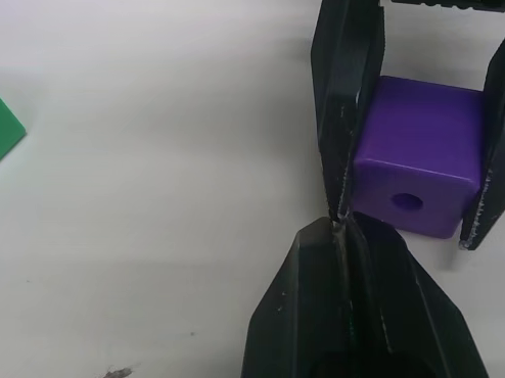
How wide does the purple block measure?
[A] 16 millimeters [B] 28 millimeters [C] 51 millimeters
[B] 28 millimeters

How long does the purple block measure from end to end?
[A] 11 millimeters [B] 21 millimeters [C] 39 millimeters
[C] 39 millimeters

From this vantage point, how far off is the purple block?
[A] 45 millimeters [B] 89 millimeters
[B] 89 millimeters

